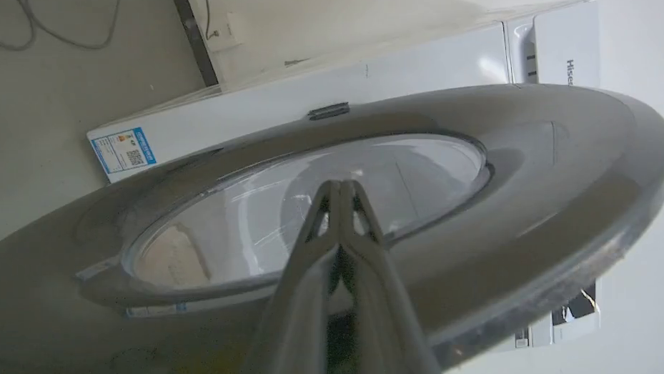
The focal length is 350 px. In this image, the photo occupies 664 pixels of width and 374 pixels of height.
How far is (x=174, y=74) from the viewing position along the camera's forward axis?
0.86 m

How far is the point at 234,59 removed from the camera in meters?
1.07

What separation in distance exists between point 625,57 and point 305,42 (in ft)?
2.83

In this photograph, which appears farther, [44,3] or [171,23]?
[171,23]

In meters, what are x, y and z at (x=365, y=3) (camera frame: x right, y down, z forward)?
(0.093, -0.508, 0.941)

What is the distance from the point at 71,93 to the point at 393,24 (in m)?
0.76

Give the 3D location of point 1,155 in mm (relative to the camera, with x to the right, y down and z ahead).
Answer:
(-466, -44, 492)

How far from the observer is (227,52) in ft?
3.51

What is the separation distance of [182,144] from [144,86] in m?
0.27

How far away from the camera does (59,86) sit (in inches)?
22.99

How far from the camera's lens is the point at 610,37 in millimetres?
828

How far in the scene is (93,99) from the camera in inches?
25.20

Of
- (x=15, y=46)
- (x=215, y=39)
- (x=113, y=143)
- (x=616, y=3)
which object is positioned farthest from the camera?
(x=215, y=39)

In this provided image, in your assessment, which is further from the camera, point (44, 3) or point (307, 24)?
point (307, 24)

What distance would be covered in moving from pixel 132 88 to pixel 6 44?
0.23 metres

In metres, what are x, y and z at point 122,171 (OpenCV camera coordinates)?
(-0.388, -0.029, 0.661)

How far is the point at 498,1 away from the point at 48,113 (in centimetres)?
100.8

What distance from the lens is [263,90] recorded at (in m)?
0.57

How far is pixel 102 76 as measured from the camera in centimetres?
66.6

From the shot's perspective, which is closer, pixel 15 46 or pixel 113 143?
pixel 15 46

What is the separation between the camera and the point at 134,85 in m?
0.74

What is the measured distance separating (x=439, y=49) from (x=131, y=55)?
0.63 metres

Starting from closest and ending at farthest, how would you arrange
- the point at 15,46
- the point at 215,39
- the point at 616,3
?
the point at 15,46, the point at 616,3, the point at 215,39
